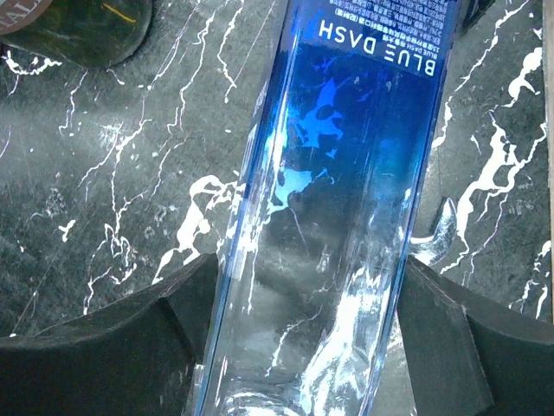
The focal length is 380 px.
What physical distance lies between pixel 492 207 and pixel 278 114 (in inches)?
5.97

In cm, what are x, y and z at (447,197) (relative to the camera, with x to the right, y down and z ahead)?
(9.8, -0.6, 20.7)

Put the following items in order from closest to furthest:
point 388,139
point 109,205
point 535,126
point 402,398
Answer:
point 388,139
point 535,126
point 402,398
point 109,205

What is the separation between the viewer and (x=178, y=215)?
0.785ft

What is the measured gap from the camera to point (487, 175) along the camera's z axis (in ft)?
0.661

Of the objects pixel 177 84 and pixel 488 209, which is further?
pixel 177 84

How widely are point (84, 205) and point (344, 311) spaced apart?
0.647 feet

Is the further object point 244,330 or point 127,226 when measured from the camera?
point 127,226

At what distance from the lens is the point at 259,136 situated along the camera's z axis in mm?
120

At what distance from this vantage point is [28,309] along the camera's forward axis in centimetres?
26.8

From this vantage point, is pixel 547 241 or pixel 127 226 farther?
pixel 127 226

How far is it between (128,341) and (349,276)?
0.069 m

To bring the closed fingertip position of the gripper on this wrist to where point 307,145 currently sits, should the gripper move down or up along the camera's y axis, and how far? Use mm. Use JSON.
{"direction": "up", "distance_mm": 40}

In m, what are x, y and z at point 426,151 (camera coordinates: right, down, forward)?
(0.049, -0.019, 0.119)

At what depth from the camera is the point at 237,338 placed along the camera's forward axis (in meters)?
0.120

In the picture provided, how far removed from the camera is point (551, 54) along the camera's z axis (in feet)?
0.596

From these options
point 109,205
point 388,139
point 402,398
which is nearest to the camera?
point 388,139

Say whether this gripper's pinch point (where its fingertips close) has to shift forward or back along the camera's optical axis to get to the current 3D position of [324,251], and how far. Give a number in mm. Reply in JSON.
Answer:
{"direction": "back", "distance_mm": 29}

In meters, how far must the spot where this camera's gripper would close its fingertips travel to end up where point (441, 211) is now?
0.104

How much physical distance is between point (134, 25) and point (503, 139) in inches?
8.39

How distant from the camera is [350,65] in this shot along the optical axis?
0.116 meters

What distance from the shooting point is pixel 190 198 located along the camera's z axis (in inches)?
9.30

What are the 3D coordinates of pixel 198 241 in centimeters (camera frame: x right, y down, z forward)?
(-4.8, 2.1, 23.9)

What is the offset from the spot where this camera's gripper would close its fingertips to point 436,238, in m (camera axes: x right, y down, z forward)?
(0.081, -0.003, 0.062)

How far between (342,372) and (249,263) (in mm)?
47

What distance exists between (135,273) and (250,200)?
0.523ft

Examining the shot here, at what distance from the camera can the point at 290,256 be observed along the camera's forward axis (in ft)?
0.393
